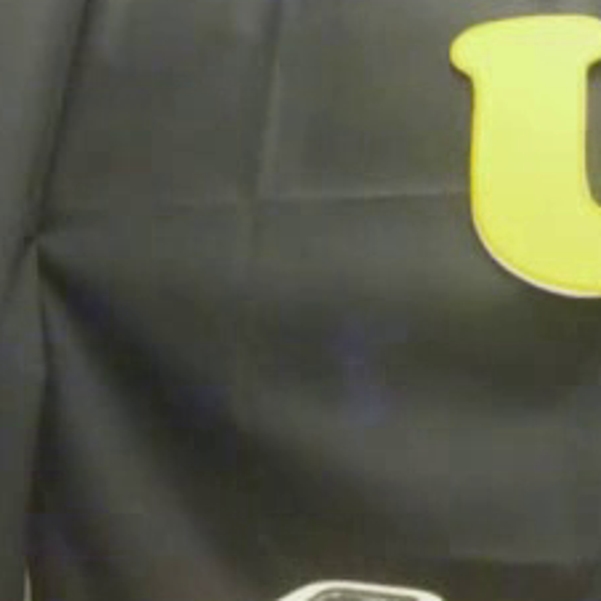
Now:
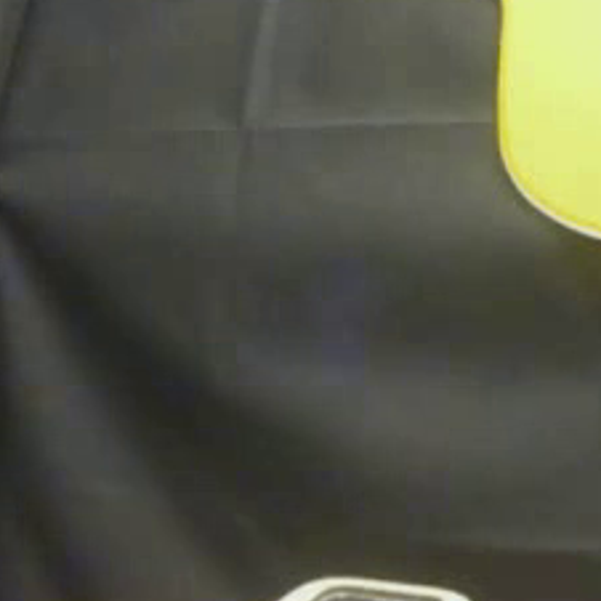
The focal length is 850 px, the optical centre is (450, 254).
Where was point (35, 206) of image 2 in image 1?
[79, 268]
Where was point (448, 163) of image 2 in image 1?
[433, 228]
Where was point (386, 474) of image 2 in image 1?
[382, 497]
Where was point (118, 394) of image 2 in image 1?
[153, 430]
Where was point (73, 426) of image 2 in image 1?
[114, 458]
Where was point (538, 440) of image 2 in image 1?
[511, 466]
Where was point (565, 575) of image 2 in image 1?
[532, 583]
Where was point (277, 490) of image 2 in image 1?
[290, 513]
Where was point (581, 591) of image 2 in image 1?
[540, 596]
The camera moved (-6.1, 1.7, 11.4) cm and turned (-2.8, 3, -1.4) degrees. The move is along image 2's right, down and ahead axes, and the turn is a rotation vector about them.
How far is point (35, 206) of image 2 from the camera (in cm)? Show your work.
Same point in image 1: (79, 268)
Lens distortion: too large to triangulate
Estimated depth ~ 78.8 cm
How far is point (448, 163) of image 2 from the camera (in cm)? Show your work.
Same point in image 1: (433, 228)
Lens distortion: too large to triangulate
Estimated depth ~ 72.9 cm
